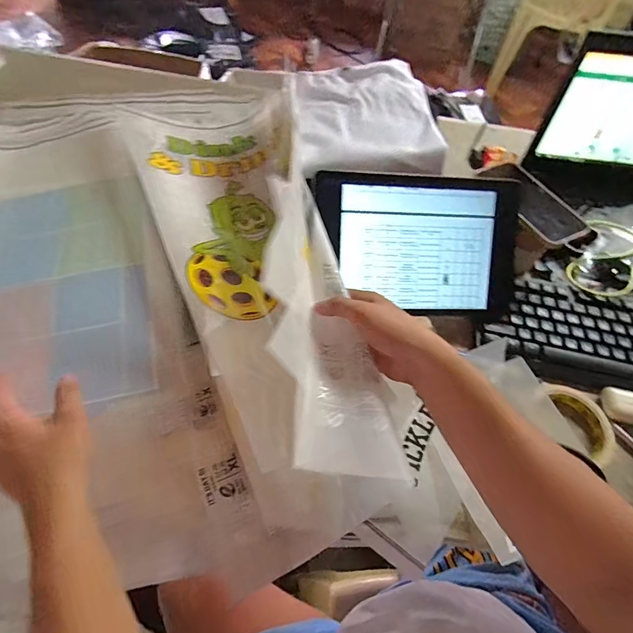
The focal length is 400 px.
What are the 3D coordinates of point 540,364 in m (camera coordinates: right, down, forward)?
(0.276, 0.060, 0.498)

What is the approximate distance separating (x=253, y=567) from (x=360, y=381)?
0.191m

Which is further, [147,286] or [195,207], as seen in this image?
[195,207]

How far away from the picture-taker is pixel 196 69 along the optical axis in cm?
145.8

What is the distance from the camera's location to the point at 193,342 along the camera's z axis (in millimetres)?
460

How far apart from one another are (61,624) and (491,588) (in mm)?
498

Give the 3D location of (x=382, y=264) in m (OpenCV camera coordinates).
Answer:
(0.080, -0.063, 0.491)

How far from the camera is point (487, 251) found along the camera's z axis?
49.9 cm

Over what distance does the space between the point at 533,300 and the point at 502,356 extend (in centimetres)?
10.4

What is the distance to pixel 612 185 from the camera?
26.64 inches

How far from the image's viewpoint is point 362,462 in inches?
13.01

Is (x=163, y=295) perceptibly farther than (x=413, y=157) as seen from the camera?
No

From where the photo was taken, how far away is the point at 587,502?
11.40 inches

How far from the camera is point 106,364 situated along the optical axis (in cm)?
43.4

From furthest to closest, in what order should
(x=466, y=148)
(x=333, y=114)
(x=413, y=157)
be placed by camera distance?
(x=466, y=148), (x=333, y=114), (x=413, y=157)

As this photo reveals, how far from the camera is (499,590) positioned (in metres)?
0.523

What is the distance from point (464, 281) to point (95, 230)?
49.6cm

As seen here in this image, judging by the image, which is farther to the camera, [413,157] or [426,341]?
[413,157]

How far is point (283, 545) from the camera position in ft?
1.193

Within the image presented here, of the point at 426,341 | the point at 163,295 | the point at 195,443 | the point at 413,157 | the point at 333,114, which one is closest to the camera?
the point at 426,341

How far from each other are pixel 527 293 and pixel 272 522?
0.426m

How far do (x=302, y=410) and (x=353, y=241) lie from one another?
224 mm

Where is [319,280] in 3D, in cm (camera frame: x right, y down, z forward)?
(0.3, -3.7, 41.7)
